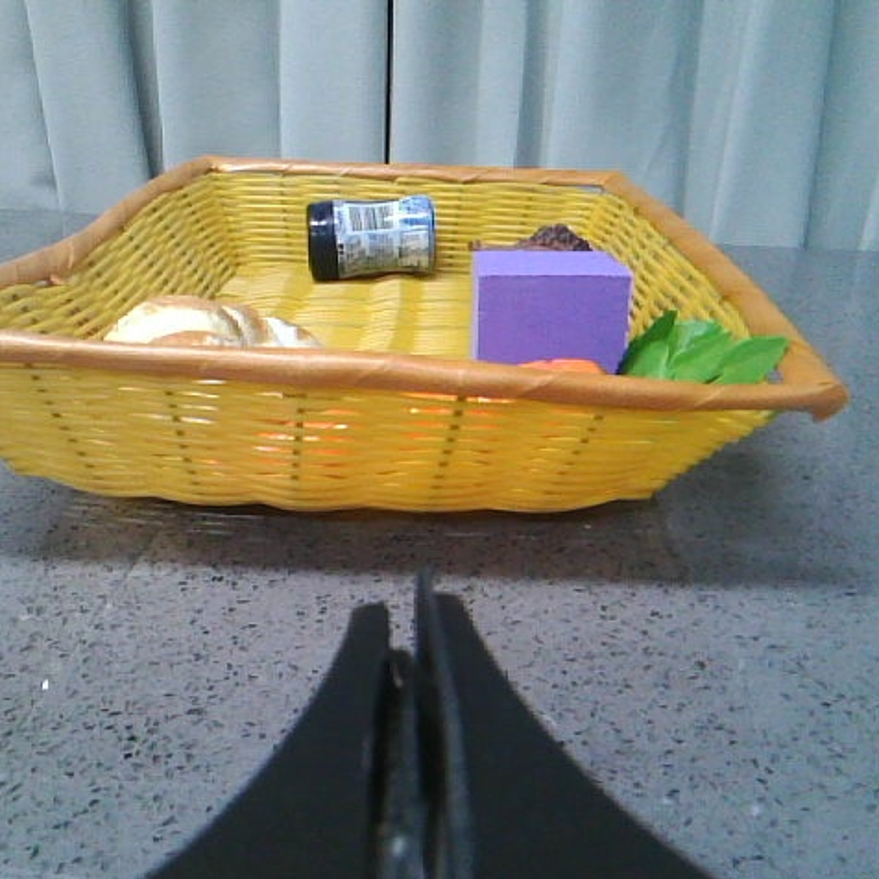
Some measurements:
Question: To list the small bottle at [359, 239] after the purple block at [543, 305] when naming things across the image from one edge to the other, which edge, right or left, do you begin at?
Answer: Right

Question: If the purple block at [543, 305] had been mistakenly moved to exactly where the small bottle at [359, 239] is, which way would it need to go back in the image, right or left?
Answer: Right

